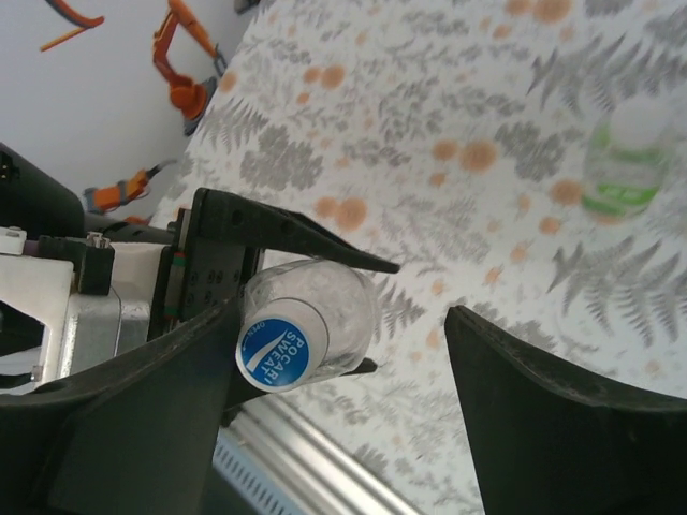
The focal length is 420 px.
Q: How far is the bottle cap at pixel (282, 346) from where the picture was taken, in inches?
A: Estimated at 5.8 in.
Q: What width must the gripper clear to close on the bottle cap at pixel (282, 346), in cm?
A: The bottle cap at pixel (282, 346): about 3.6 cm.
